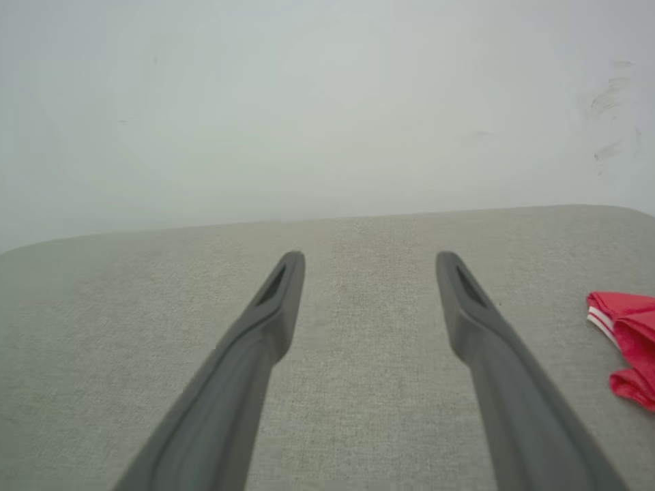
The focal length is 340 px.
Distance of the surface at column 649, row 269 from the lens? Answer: 298 millimeters
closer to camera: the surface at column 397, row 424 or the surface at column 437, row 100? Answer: The surface at column 397, row 424
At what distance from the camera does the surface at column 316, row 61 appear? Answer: 557 millimeters
